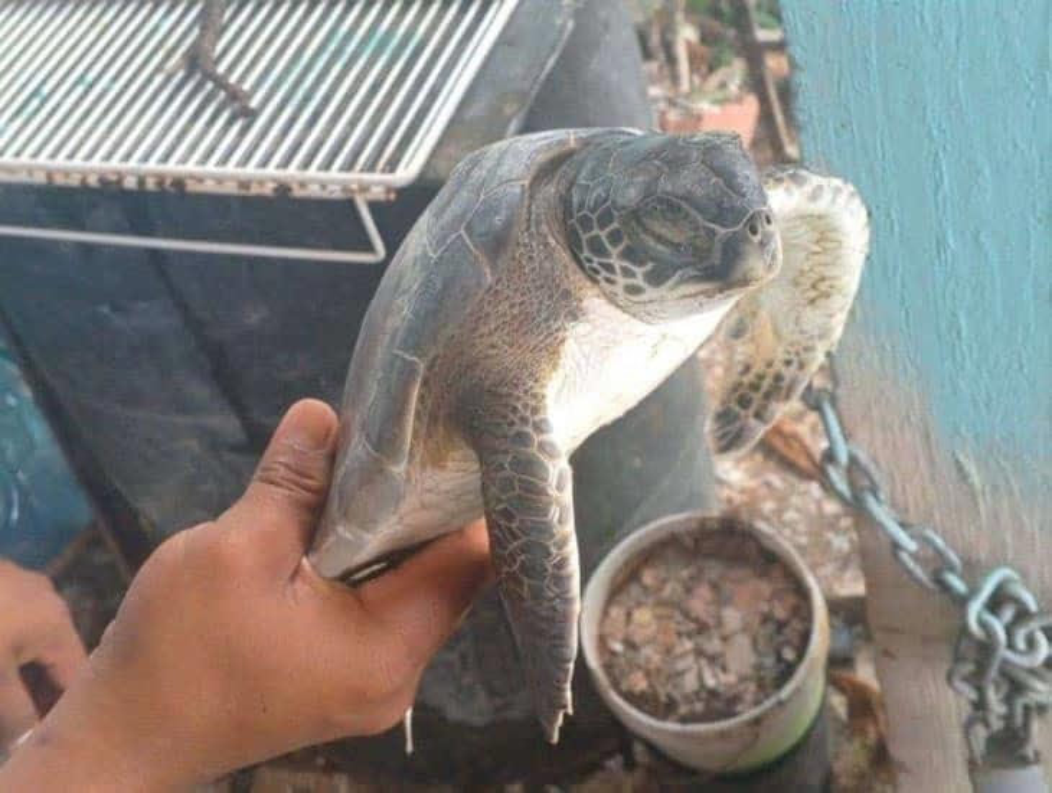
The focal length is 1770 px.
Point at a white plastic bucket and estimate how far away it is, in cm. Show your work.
Position in the image: (748, 725)
Edges: (624, 541), (780, 754)
Size in pixels = √((780 − 624)² + (754 − 541)²) = 264 px
True size ≈ 16.8 cm
Depth = focal length × true size / size in pixels = 1770 × 16.8 / 264 = 112.6 cm
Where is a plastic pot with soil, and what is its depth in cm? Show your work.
Position in the image: (708, 640)
Edges: (636, 534), (783, 756)
Size in pixels = √((783 − 636)² + (756 − 534)²) = 266 px
True size ≈ 17.3 cm
Depth = focal length × true size / size in pixels = 1770 × 17.3 / 266 = 115.1 cm
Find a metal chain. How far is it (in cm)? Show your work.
Position in the image: (987, 606)
Edges: (809, 387), (1033, 762)
Size in pixels = √((1033 − 809)² + (762 − 387)²) = 437 px
True size ≈ 22.5 cm
Depth = focal length × true size / size in pixels = 1770 × 22.5 / 437 = 91.1 cm
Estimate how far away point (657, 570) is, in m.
1.185
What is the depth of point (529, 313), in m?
0.794
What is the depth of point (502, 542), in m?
0.800
